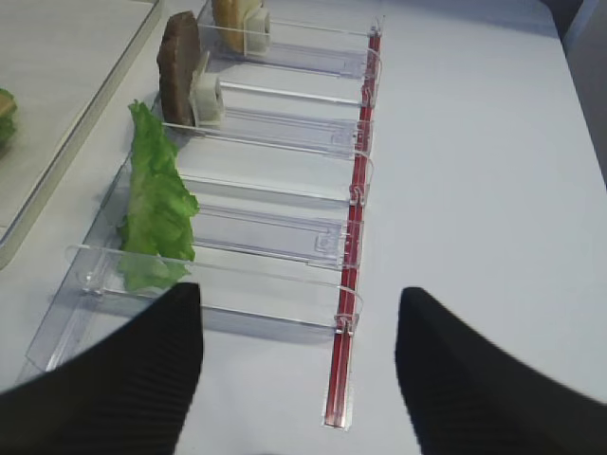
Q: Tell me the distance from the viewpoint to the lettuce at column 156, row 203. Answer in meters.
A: Approximately 0.266 meters.
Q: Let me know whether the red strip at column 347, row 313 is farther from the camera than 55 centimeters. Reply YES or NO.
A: NO.
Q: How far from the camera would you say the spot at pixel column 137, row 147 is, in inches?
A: Approximately 10.9 inches.
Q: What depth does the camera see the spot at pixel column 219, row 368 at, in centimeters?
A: Approximately 28.1 centimeters.
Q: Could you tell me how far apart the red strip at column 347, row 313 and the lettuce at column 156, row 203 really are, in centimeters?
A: Approximately 13.9 centimeters.
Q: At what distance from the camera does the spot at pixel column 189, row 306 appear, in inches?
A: Approximately 4.2 inches.
